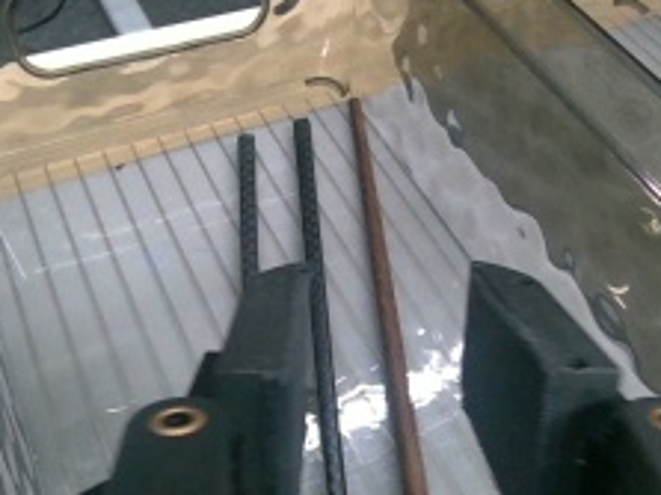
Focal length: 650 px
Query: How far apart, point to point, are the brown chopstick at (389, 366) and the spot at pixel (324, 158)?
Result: 86 mm
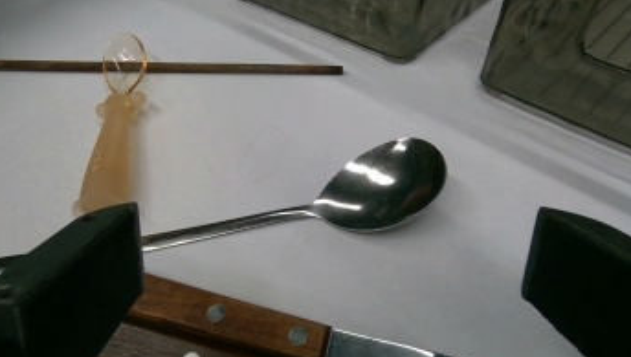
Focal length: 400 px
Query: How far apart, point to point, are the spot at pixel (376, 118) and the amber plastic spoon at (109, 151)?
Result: 125 mm
